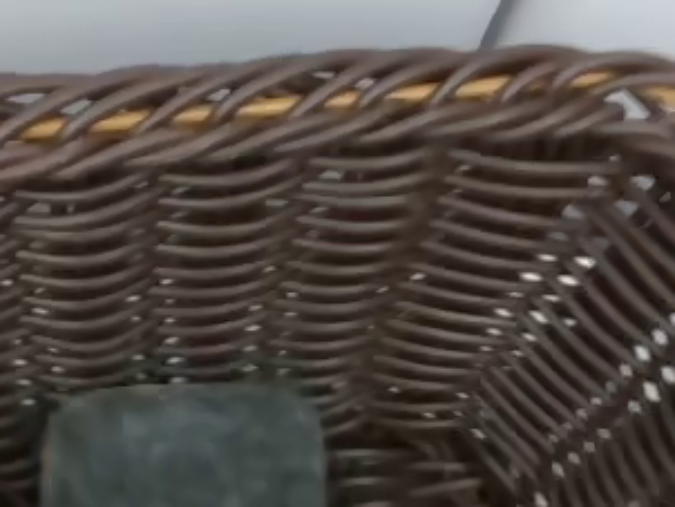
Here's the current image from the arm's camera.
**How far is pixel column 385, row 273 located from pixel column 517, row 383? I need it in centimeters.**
about 5.5 cm

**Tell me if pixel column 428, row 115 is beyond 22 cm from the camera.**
yep

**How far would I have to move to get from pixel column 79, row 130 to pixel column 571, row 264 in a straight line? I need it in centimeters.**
about 13.2 cm

